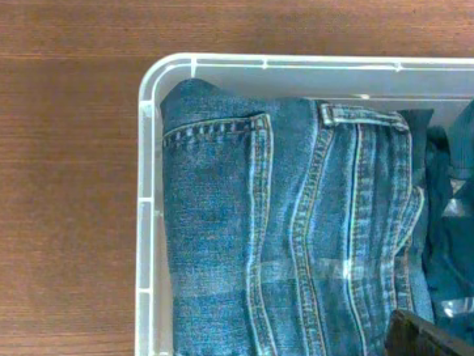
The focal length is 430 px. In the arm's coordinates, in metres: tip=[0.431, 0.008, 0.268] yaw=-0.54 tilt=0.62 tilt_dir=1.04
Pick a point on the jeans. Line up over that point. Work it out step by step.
Jeans: at (287, 250)
Going straight down, the gripper lands at: (182, 290)
Error right in the picture ≈ 0.066 m
Error up in the picture ≈ 0.022 m
Picture right, in the arm's axes = (cos(yaw), sin(yaw)) = (cos(-0.54), sin(-0.54)) = (0.858, -0.514)
Picture up, in the arm's axes = (-sin(yaw), cos(yaw)) = (0.514, 0.858)
Move = error right * picture right + error up * picture up = 0.066 * (0.858, -0.514) + 0.022 * (0.514, 0.858) = (0.068, -0.015) m
Goal = tip + move = (0.431, 0.008) + (0.068, -0.015) = (0.499, -0.007) m
Length of the move = sqrt(0.068^2 + (-0.015)^2) = 0.070 m
Lined up already (within 0.02 m)? 0.070 >= 0.02, so no
